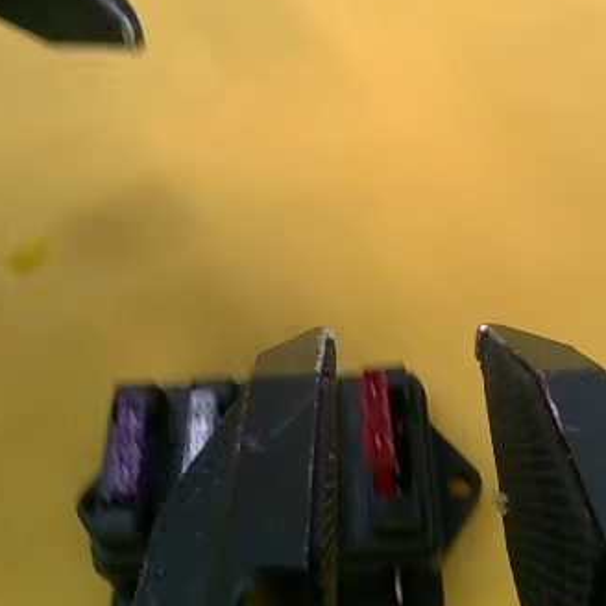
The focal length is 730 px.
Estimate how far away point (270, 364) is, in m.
0.08
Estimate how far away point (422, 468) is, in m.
0.13
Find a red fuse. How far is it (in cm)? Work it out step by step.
Location: (374, 383)
Edges: (371, 371), (385, 494)
Apparent size = sqrt((385 - 371)^2 + (494 - 371)^2) = 124 px
Actual size: about 2.3 cm
Distance = focal length * actual size / apparent size = 730 * 2.3 / 124 = 13.5 cm
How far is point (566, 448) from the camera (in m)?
0.07
